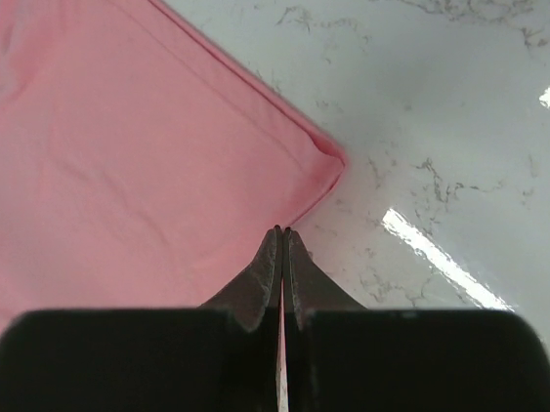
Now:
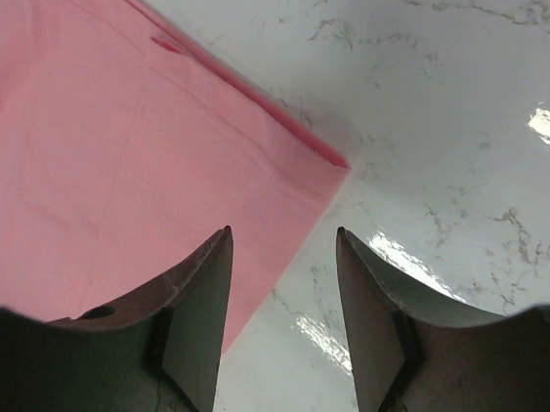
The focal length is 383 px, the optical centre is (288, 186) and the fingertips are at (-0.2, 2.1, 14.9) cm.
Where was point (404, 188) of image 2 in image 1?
[350, 143]
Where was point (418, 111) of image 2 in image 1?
[359, 82]
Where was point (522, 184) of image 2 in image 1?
[435, 139]
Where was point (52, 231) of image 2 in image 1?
[76, 183]
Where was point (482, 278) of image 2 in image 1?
[408, 214]
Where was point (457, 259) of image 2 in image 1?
[390, 199]
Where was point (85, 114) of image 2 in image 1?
[103, 85]
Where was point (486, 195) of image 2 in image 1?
[409, 148]
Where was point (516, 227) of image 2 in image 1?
[432, 173]
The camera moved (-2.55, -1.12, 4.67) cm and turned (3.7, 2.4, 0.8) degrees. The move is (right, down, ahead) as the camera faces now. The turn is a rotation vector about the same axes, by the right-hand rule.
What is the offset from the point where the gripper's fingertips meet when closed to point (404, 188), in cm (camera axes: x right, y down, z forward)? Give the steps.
In image 1: (350, 143)
Lens distortion: small
With the camera's turn undone = (350, 143) rotated by (-3.7, -2.4, -0.8) degrees = (333, 167)
Parallax in x = 333 - 404 = -71 px
Pixels from centre = 333 - 288 = 45 px
Depth = (focal length · move right - pixels from centre · move ahead) / parallax = (383 · (-2.55) - 45 · 4.67) / (-71) = (-976.65 - 210.15) / (-71) = -1186.8 / (-71) = 16.7 cm
Right of the camera = (x - centre x) · depth / focal length = (404 - 288) · 16.7 / 383 = 5.1 cm
Down from the camera = (y - centre y) · depth / focal length = (188 - 186) · 16.7 / 383 = 0.1 cm
Offset = (right, down, depth) - fingertips = (5.1, 0.1, 16.7) - (-0.2, 2.1, 14.9) = (5.3, -2.0, 1.8) cm
If I closed now, would that point be between the fingertips? no
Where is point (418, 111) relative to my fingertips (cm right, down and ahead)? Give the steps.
In image 1: (359, 82)
Lens distortion: small
With the camera's turn undone = (359, 82) rotated by (-3.7, -2.4, -0.8) degrees = (340, 108)
Parallax in x = 340 - 418 = -78 px
Pixels from centre = 340 - 288 = 52 px
Depth = (focal length · move right - pixels from centre · move ahead) / parallax = (383 · (-2.55) - 52 · 4.67) / (-78) = (-976.65 - 242.84) / (-78) = -1219.49 / (-78) = 15.6 cm
Right of the camera = (x - centre x) · depth / focal length = (418 - 288) · 15.6 / 383 = 5.3 cm
Down from the camera = (y - centre y) · depth / focal length = (111 - 186) · 15.6 / 383 = -3.1 cm
Offset = (right, down, depth) - fingertips = (5.3, -3.1, 15.6) - (-0.2, 2.1, 14.9) = (5.5, -5.2, 0.7) cm
If I closed now, would that point be between the fingertips? no
